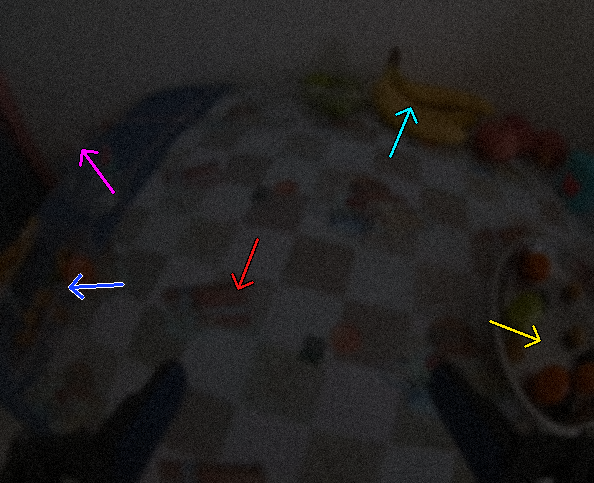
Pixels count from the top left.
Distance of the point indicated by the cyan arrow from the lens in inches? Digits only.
16.9
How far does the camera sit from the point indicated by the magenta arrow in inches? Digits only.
11.5
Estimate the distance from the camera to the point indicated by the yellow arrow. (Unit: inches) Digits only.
8.9
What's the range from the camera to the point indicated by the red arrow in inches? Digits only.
11.3
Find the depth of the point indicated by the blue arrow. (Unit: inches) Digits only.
10.7
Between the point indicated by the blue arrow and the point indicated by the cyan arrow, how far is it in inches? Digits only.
21.8
